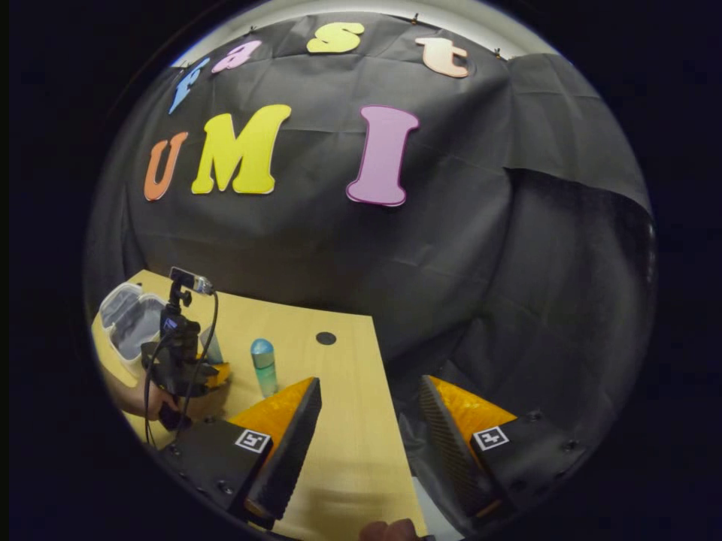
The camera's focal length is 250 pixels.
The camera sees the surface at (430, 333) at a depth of 86.5 centimeters.
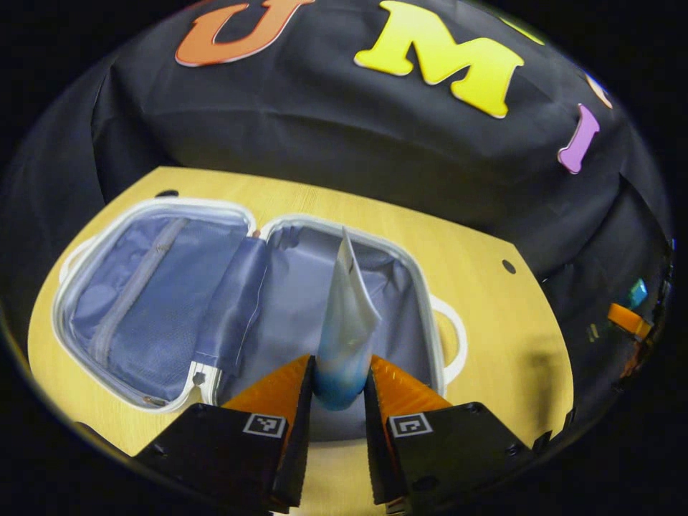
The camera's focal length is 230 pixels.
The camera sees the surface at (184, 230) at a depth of 24.9 centimeters.
